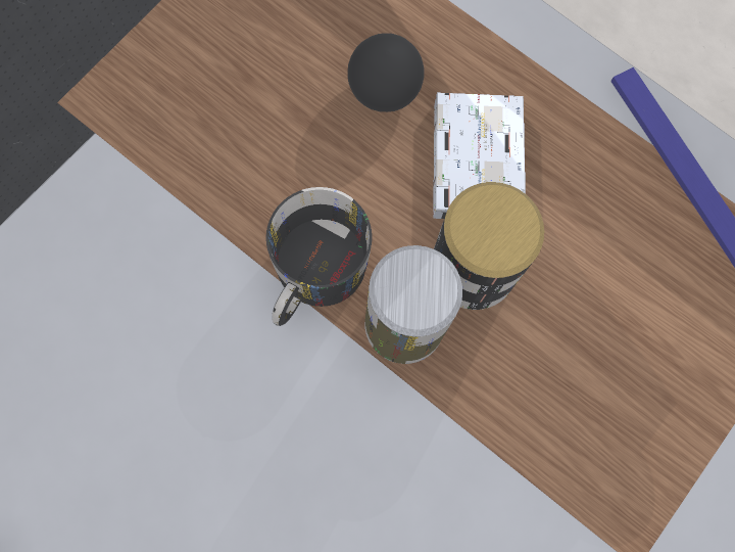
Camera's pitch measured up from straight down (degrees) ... 16 deg
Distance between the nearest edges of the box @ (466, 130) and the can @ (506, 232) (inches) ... 0.3 inches
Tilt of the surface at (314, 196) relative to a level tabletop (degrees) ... 88 deg
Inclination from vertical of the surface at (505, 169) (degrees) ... 90 deg
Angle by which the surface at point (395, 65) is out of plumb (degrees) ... 68 deg
